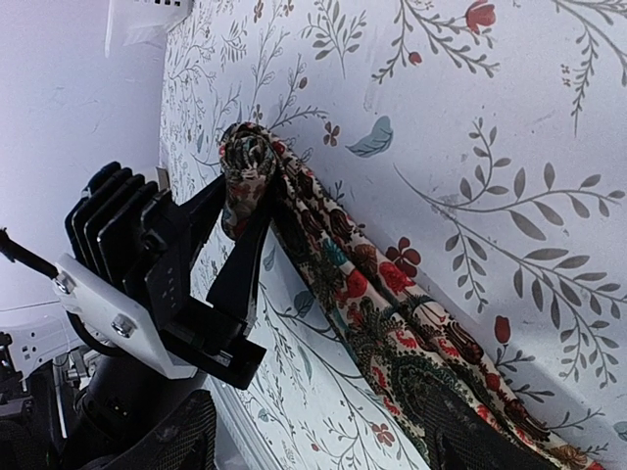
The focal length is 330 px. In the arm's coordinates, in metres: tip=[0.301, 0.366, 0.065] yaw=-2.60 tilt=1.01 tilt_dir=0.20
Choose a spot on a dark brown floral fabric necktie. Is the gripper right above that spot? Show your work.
Dark brown floral fabric necktie: pixel (414, 354)
Going straight down, the gripper lands at: (410, 360)
Offset right in the image ≈ 0.001 m
Offset up in the image ≈ 0.004 m
Image right, in the arm's axes = (cos(yaw), sin(yaw)) = (cos(-2.60), sin(-2.60)) = (-0.857, -0.516)
Image up, in the arm's axes = (-sin(yaw), cos(yaw)) = (0.516, -0.857)
Move = offset right · image right + offset up · image up = 0.001 · (-0.857, -0.516) + 0.004 · (0.516, -0.857) = (0.001, -0.004) m
New position = tip + move = (0.301, 0.366) + (0.001, -0.004) = (0.302, 0.362) m
Distance to move = √(0.001² + (-0.004)²) = 0.004 m
Lined up (within 0.02 m)? 0.004 < 0.02, so yes
